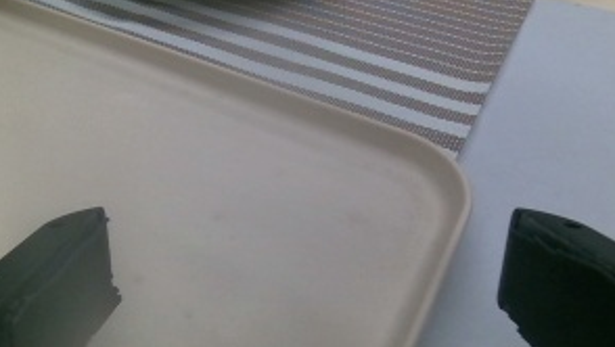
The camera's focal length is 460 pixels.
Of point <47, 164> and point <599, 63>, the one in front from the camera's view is point <47, 164>.
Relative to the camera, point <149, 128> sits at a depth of 21 centimetres.
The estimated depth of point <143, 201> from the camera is 18 centimetres.
